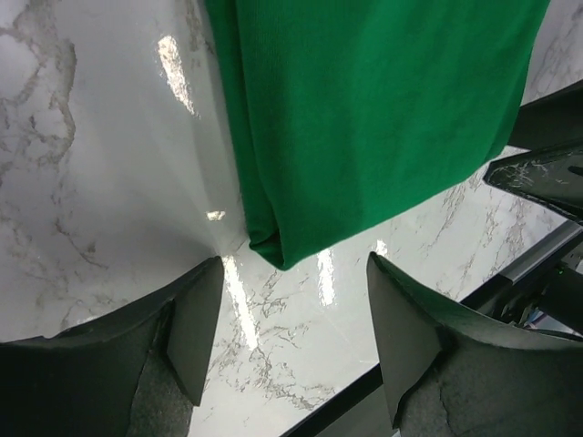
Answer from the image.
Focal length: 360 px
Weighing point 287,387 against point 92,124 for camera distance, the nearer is point 92,124.
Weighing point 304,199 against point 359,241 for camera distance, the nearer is point 304,199.
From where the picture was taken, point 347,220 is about 14.7 cm away.
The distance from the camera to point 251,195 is 13.9 cm.
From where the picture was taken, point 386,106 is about 13.8 cm away.
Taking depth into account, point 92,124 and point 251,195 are 5.8 cm apart.
